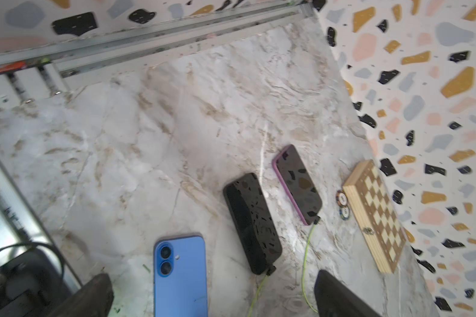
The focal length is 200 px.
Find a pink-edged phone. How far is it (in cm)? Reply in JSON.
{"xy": [292, 174], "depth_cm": 39.0}
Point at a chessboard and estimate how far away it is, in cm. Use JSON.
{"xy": [365, 189], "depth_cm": 47.6}
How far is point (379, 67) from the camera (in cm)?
52.5
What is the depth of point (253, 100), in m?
0.380
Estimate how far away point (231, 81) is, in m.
0.359
